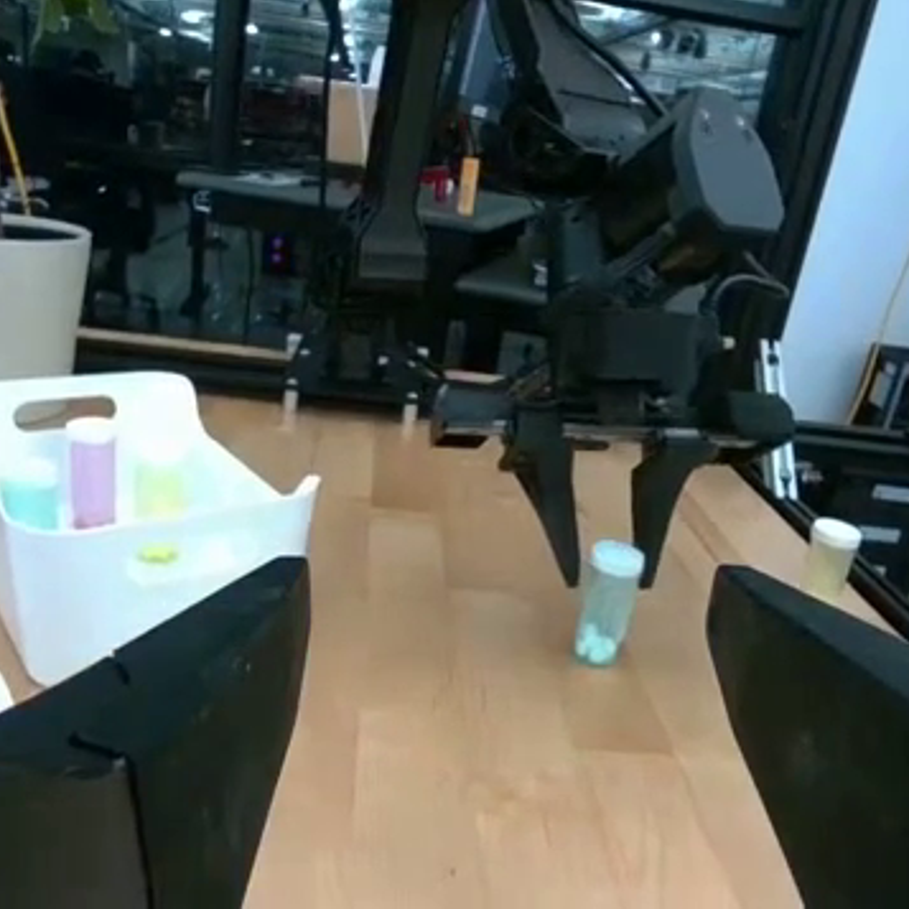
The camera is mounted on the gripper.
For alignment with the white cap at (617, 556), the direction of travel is right.
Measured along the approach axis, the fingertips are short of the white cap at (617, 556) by 27.4 cm.
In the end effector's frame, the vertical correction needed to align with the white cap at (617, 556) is 13.0 cm down.
